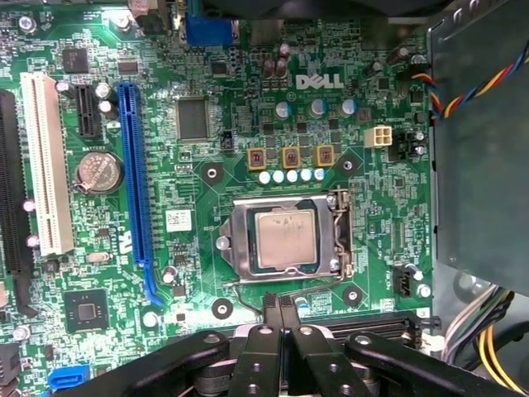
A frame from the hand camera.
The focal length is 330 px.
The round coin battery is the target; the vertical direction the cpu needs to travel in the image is up.
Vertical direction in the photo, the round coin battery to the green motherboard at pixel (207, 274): down.
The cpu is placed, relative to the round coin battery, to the right in this shot.
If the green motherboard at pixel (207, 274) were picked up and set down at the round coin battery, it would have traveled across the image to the left.
